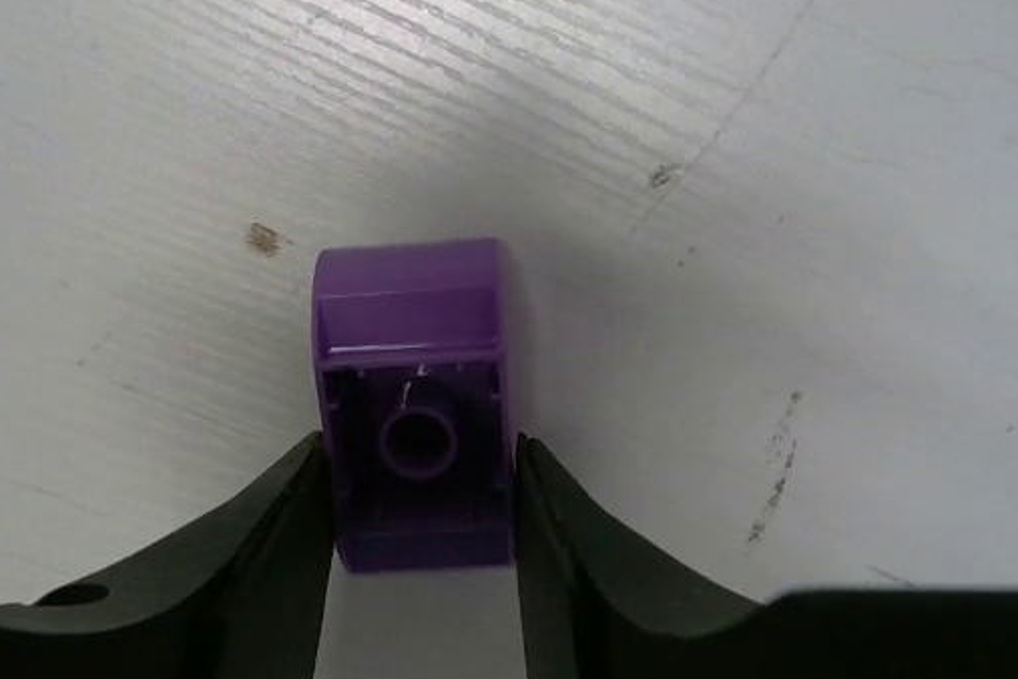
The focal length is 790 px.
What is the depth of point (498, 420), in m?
0.14
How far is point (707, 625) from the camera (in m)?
0.07
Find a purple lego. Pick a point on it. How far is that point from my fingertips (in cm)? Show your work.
Where the fingertips would meet: at (427, 455), depth ≈ 14.9 cm
Purple lego: at (408, 316), depth ≈ 13.1 cm
Ahead = object depth - fingertip depth = 13.1 - 14.9 = -1.8 cm
Right of the fingertips ≈ -0.2 cm
Down from the fingertips ≈ -2.5 cm
Straight-line distance = sqrt(ahead^2 + right^2 + down^2) = sqrt((-1.8)^2 + (-0.2)^2 + (-2.5)^2) = 3.1 cm
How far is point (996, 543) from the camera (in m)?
0.16
